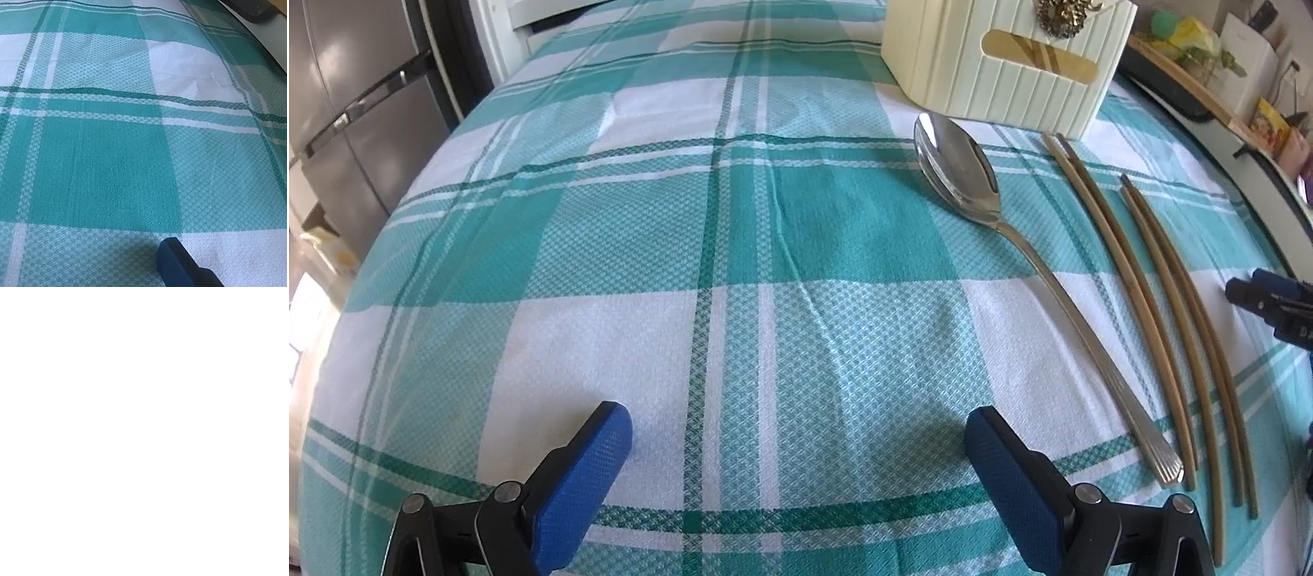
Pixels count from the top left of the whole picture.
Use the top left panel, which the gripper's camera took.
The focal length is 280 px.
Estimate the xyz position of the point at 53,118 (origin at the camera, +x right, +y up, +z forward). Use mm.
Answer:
(-53, 15, 158)

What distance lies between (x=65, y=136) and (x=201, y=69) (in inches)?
5.52

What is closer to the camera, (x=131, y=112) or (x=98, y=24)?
(x=131, y=112)

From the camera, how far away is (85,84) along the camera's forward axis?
0.18 m

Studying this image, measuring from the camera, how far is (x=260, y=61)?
27.9cm

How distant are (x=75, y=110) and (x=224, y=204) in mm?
104

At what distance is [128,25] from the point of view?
0.26 meters

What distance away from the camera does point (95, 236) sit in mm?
116

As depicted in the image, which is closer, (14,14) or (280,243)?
(280,243)

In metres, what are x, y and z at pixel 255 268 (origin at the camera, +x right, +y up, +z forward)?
(0.062, -0.060, 0.124)

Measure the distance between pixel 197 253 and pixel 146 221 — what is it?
0.03 meters

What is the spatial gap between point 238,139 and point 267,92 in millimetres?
85

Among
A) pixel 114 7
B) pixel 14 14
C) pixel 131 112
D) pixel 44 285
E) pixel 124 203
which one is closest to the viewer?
pixel 44 285

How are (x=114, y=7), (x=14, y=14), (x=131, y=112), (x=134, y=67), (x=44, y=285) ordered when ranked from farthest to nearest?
(x=114, y=7) → (x=14, y=14) → (x=134, y=67) → (x=131, y=112) → (x=44, y=285)

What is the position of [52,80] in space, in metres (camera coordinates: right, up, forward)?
(-0.061, 0.045, 0.182)

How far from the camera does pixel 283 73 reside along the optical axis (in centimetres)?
26.9

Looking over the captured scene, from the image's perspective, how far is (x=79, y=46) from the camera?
0.22m

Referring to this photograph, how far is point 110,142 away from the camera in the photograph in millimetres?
155

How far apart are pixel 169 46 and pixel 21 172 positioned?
0.592ft

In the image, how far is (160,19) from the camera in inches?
11.51

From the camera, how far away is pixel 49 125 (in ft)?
0.50

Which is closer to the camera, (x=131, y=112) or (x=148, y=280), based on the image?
(x=148, y=280)

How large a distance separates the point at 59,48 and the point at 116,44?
49 millimetres
